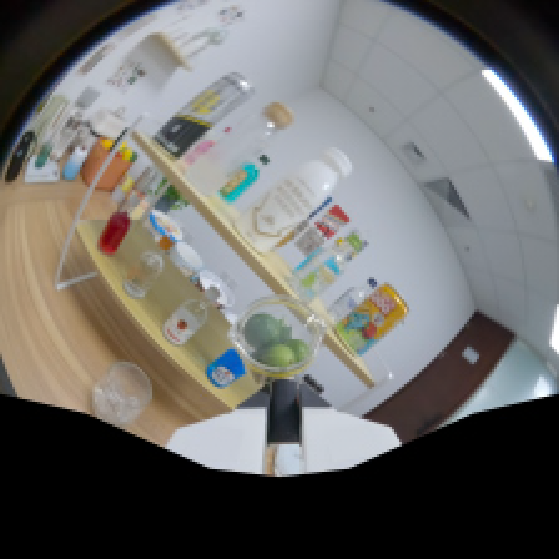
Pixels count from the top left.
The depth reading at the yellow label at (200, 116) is nineteen centimetres.
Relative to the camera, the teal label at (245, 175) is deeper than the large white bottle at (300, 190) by ten centimetres.
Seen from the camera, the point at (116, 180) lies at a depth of fifty-eight centimetres.
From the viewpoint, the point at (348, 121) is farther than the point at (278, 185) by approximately one hundred fifty-two centimetres.
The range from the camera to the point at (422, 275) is two hundred eight centimetres.
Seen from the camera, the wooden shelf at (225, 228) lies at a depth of twenty-one centimetres.
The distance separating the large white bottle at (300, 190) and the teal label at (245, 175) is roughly fifteen centimetres.
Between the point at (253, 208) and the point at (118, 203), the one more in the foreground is the point at (253, 208).
